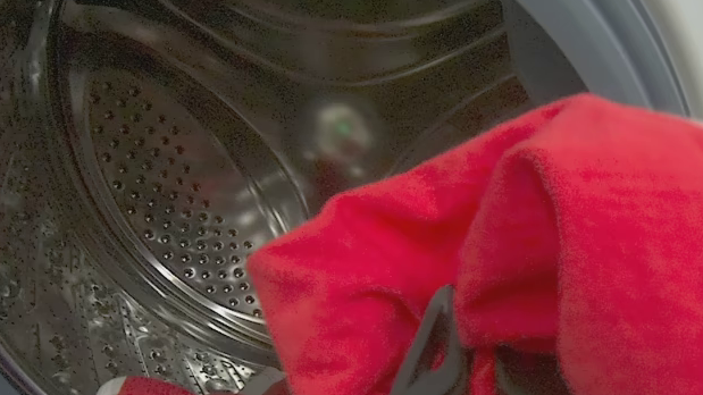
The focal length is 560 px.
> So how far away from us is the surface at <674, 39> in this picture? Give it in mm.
153 mm
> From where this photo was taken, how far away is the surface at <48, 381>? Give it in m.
0.302 m
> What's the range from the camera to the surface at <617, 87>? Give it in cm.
15.9 cm
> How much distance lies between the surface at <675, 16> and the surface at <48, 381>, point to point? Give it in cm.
32.0 cm
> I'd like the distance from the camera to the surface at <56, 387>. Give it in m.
0.304 m
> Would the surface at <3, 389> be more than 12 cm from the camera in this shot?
Yes
